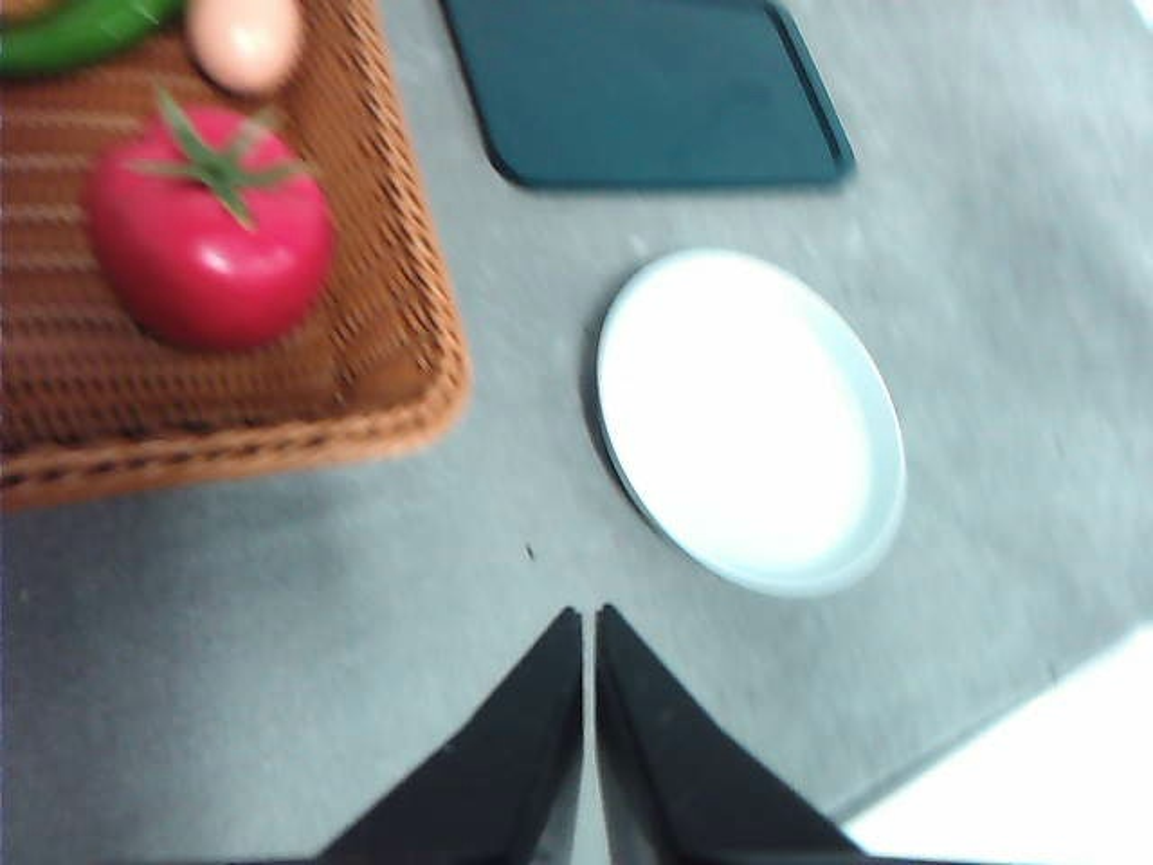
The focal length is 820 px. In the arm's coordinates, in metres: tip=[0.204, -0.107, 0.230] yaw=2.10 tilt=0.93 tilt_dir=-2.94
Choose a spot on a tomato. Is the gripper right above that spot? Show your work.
Tomato: at (208, 224)
Where the gripper would land: (360, 781)
Error right in the picture ≈ -0.082 m
Error up in the picture ≈ 0.150 m
Picture right, in the arm's axes = (cos(yaw), sin(yaw)) = (cos(2.10), sin(2.10)) = (-0.505, 0.863)
Picture up, in the arm's axes = (-sin(yaw), cos(yaw)) = (-0.863, -0.505)
Move = error right × picture right + error up × picture up = -0.082 × (-0.505, 0.863) + 0.150 × (-0.863, -0.505) = (-0.088, -0.147) m
Target = tip + move = (0.204, -0.107) + (-0.088, -0.147) = (0.116, -0.254) m
Length of the move = √((-0.088)² + (-0.147)²) = 0.171 m
Lined up (within 0.02 m)? 0.171 ≥ 0.02, so no
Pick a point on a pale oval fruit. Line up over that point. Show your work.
Pale oval fruit: at (244, 36)
Where the gripper would land: (360, 781)
Error right in the picture ≈ -0.092 m
Error up in the picture ≈ 0.272 m
Picture right, in the arm's axes = (cos(yaw), sin(yaw)) = (cos(2.10), sin(2.10)) = (-0.505, 0.863)
Picture up, in the arm's axes = (-sin(yaw), cos(yaw)) = (-0.863, -0.505)
Move = error right × picture right + error up × picture up = -0.092 × (-0.505, 0.863) + 0.272 × (-0.863, -0.505) = (-0.188, -0.217) m
Target = tip + move = (0.204, -0.107) + (-0.188, -0.217) = (0.016, -0.324) m
Length of the move = √((-0.188)² + (-0.217)²) = 0.287 m
Lined up to begin with (within 0.02 m)? 0.287 ≥ 0.02, so no
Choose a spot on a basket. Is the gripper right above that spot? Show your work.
Basket: at (388, 361)
Where the gripper would land: (360, 781)
Error right in the picture ≈ -0.017 m (measured in the arm's xy plane; from this camera angle, the point appears right of the landing spot)
Error up in the picture ≈ 0.144 m
Picture right, in the arm's axes = (cos(yaw), sin(yaw)) = (cos(2.10), sin(2.10)) = (-0.505, 0.863)
Picture up, in the arm's axes = (-sin(yaw), cos(yaw)) = (-0.863, -0.505)
Move = error right × picture right + error up × picture up = -0.017 × (-0.505, 0.863) + 0.144 × (-0.863, -0.505) = (-0.116, -0.087) m
Target = tip + move = (0.204, -0.107) + (-0.116, -0.087) = (0.088, -0.194) m
Length of the move = √((-0.116)² + (-0.087)²) = 0.145 m
Lined up (within 0.02 m)? 0.145 ≥ 0.02, so no
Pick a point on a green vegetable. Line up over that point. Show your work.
Green vegetable: at (72, 27)
Where the gripper would land: (360, 781)
Error right in the picture ≈ -0.152 m
Error up in the picture ≈ 0.257 m
Picture right, in the arm's axes = (cos(yaw), sin(yaw)) = (cos(2.10), sin(2.10)) = (-0.505, 0.863)
Picture up, in the arm's axes = (-sin(yaw), cos(yaw)) = (-0.863, -0.505)
Move = error right × picture right + error up × picture up = -0.152 × (-0.505, 0.863) + 0.257 × (-0.863, -0.505) = (-0.145, -0.261) m
Target = tip + move = (0.204, -0.107) + (-0.145, -0.261) = (0.059, -0.368) m
Length of the move = √((-0.145)² + (-0.261)²) = 0.299 m
Lined up to begin with (within 0.02 m)? 0.299 ≥ 0.02, so no
